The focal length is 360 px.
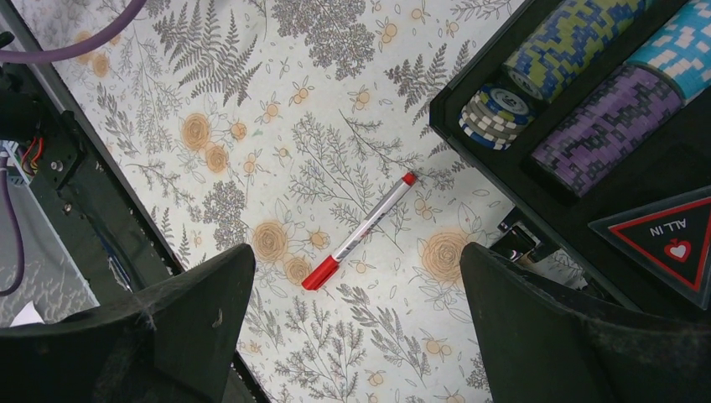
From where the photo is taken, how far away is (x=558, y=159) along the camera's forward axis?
206mm

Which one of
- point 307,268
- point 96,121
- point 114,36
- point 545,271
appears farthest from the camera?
point 96,121

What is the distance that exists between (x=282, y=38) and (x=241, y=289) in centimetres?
28.8

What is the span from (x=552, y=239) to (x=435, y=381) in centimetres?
16.0

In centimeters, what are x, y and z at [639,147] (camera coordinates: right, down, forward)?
(15.8, -3.3, 20.2)

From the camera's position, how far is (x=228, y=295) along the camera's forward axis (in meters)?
0.118

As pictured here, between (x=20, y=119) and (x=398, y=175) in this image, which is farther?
(x=20, y=119)

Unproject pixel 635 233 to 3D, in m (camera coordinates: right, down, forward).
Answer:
(0.160, 0.016, 0.208)

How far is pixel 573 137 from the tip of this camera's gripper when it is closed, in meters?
0.145

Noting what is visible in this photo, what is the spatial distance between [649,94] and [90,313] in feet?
0.820

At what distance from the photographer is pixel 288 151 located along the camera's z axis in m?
0.347

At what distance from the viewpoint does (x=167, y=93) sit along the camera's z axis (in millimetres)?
401

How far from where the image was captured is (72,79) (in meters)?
0.459

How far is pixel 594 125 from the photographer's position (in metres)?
0.198

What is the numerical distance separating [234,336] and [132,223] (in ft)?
1.239

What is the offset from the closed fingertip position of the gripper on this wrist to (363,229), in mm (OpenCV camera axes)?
(5, 2, 163)

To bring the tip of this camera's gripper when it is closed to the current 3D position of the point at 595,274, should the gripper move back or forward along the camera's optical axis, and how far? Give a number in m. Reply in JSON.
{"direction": "forward", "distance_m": 0.063}

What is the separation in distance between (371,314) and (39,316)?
0.482m

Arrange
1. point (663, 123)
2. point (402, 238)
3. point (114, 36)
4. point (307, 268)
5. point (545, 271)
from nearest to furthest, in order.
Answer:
point (663, 123), point (545, 271), point (402, 238), point (307, 268), point (114, 36)

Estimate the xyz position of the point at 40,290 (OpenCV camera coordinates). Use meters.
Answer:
(-0.435, 0.116, 0.490)

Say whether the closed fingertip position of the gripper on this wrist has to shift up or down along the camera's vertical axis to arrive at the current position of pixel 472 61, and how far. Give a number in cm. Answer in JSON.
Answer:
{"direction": "up", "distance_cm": 11.2}

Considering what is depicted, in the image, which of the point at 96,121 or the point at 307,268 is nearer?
the point at 307,268

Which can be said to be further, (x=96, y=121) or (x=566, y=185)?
(x=96, y=121)

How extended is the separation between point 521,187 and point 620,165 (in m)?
0.054

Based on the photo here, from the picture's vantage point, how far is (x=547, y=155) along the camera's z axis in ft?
0.690

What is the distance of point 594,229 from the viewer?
21.6 cm

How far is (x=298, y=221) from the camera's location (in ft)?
1.133
